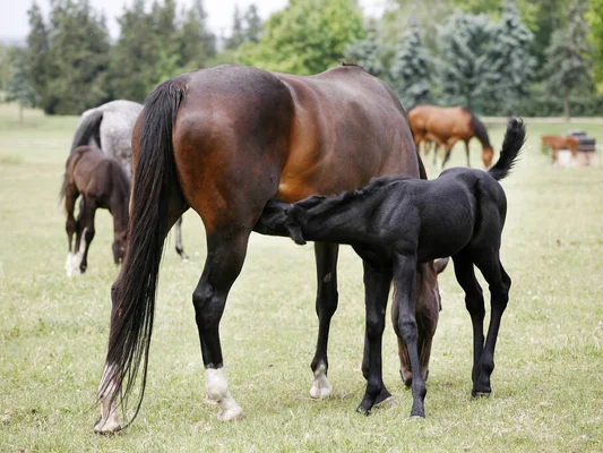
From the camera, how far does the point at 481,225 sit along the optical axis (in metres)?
5.53

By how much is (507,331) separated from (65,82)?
6619cm

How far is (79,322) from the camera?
818 cm

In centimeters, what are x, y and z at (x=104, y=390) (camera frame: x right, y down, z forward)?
(-110, 92, 480)

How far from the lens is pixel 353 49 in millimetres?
56150

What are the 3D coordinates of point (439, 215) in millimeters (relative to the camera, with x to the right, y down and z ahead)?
(840, -65, 5198)

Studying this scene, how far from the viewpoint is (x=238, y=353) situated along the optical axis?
716cm

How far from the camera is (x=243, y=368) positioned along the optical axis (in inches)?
262

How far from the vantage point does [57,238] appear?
1488 cm

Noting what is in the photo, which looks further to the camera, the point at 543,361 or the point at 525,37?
the point at 525,37

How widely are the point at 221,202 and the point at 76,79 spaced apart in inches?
2696

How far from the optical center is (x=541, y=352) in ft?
22.1

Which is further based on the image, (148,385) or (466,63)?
(466,63)

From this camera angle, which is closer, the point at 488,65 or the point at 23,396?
the point at 23,396

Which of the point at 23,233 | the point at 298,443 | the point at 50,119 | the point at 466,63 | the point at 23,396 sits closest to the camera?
the point at 298,443

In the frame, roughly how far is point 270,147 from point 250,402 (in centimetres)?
178

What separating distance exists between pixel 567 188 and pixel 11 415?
1726 centimetres

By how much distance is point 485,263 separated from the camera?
5658mm

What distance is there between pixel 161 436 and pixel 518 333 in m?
3.76

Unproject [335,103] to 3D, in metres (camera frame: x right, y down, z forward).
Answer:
(0.22, -0.79, 5.50)

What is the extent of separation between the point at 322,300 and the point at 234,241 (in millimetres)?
1286

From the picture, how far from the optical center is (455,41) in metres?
52.0

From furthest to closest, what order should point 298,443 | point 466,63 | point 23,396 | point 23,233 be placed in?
point 466,63, point 23,233, point 23,396, point 298,443
